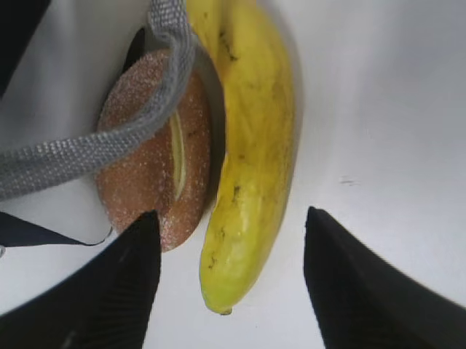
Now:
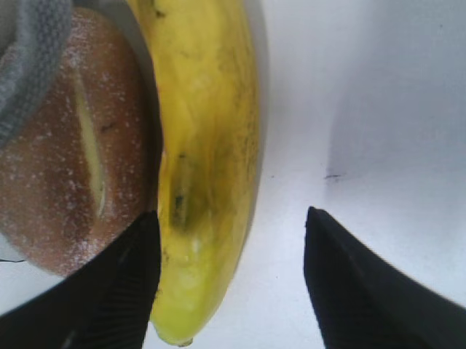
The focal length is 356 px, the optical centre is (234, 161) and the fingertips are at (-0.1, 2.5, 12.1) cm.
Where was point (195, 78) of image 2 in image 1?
[255, 103]
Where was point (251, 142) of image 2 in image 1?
[289, 152]
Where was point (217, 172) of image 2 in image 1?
[266, 170]
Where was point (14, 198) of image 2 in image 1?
[124, 179]
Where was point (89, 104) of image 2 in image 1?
[181, 117]
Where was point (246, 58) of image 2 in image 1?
[289, 92]
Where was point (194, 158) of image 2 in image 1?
[251, 159]
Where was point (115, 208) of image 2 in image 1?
[192, 192]
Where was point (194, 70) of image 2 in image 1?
[255, 98]
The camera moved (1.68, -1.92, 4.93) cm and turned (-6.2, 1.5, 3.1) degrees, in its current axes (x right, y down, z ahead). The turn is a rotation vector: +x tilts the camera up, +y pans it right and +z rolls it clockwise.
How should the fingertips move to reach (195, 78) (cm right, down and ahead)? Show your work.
Match in image 1: (255, 103)
Lens distortion: small
Without the rotation = (255, 103) rotated by (6.2, -1.5, -3.1) degrees = (242, 62)
Parallax in x = 242 - 195 = 47 px
Pixels from centre = 242 - 234 = 8 px
Depth = (focal length * move right - pixels from centre * move ahead) / parallax = (356 * 1.68 - 8 * 4.93) / 47 = (598.08 - 39.44) / 47 = 558.64 / 47 = 11.9 cm
Right of the camera = (x - centre x) * depth / focal length = (195 - 234) * 11.9 / 356 = -1.3 cm
Down from the camera = (y - centre y) * depth / focal length = (78 - 161) * 11.9 / 356 = -2.8 cm
Offset = (right, down, depth) - fingertips = (-1.3, -2.8, 11.9) - (-0.1, 2.5, 12.1) = (-1.2, -5.3, -0.2) cm
Between the fingers? no
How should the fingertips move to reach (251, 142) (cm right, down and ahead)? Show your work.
Match in image 1: (289, 152)
Lens distortion: small
Without the rotation = (289, 152) rotated by (6.2, -1.5, -3.1) degrees = (278, 111)
Parallax in y = 111 - 142 = -31 px
Pixels from centre = 111 - 161 = -50 px
Depth = (focal length * move down - pixels from centre * move ahead) / parallax = (356 * (-1.92) - (-50) * 4.93) / (-31) = (-683.52 - (-246.5)) / (-31) = -437.02 / (-31) = 14.1 cm
Right of the camera = (x - centre x) * depth / focal length = (251 - 234) * 14.1 / 356 = 0.7 cm
Down from the camera = (y - centre y) * depth / focal length = (142 - 161) * 14.1 / 356 = -0.8 cm
Offset = (right, down, depth) - fingertips = (0.7, -0.8, 14.1) - (-0.1, 2.5, 12.1) = (0.8, -3.3, 2.0) cm
Between the fingers? no
